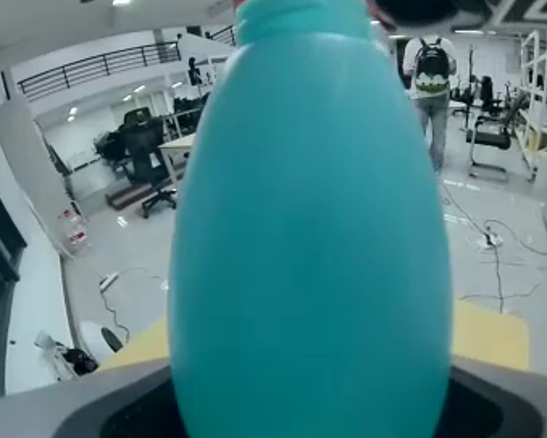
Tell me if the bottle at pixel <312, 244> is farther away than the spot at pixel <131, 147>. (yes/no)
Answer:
No
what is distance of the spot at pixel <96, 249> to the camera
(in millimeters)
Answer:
2513 mm, roughly.
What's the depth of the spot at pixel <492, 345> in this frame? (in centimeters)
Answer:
I'd estimate 26.0 cm.
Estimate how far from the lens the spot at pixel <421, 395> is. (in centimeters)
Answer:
Roughly 5.2 cm from the viewpoint.
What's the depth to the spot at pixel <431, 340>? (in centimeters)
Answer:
Estimated at 5.3 cm.
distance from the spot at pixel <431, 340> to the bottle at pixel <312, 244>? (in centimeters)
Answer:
Around 4.4 cm, point to point.
